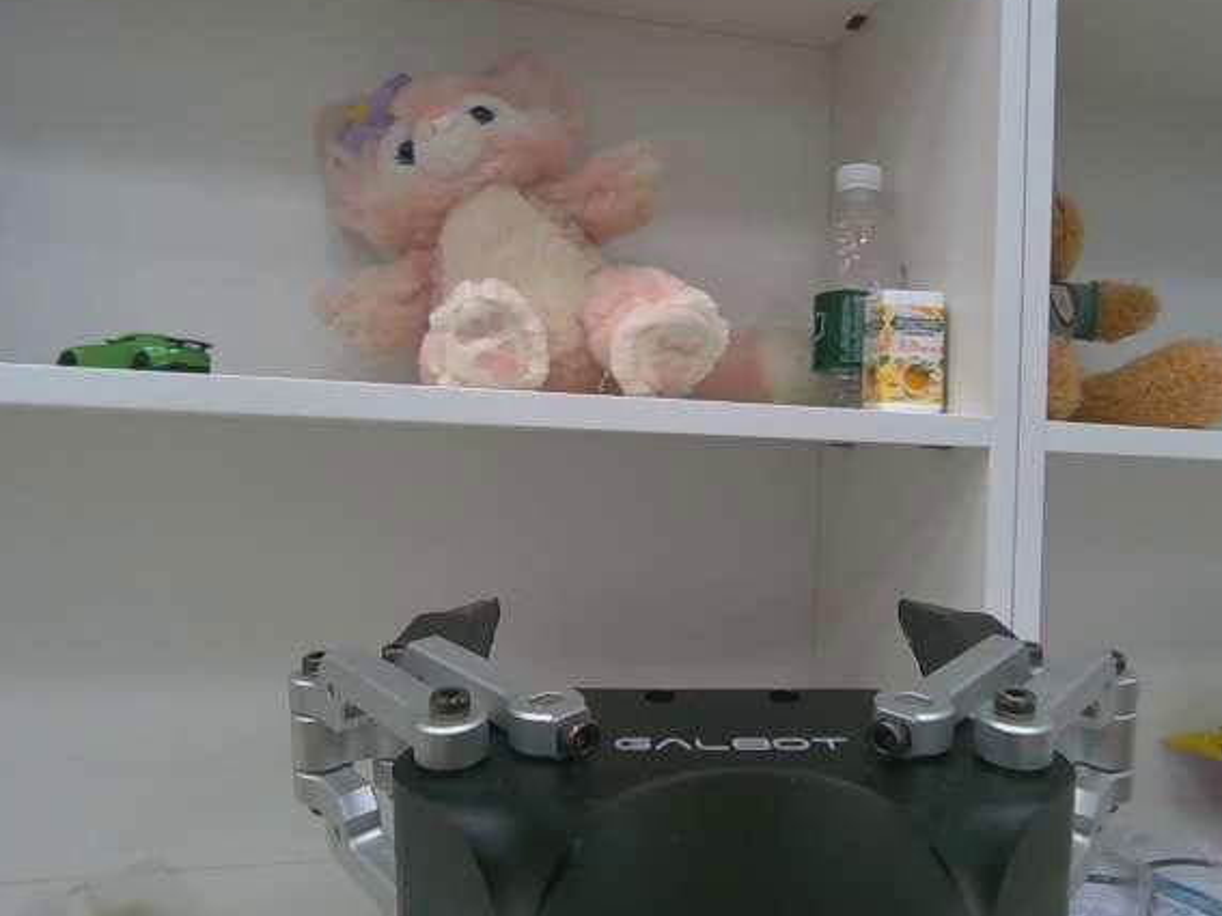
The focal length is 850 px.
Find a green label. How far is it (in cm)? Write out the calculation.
Location: (839, 309)
Opposite edges: (838, 370), (841, 290)
Apparent span = √((841 - 838)² + (370 - 290)²) = 80 px
Actual span ≈ 5.4 cm
Distance = focal length · actual span / apparent span = 850 · 5.4 / 80 = 57.4 cm
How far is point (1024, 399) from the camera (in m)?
0.497
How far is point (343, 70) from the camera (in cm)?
63.7
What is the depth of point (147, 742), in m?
0.600
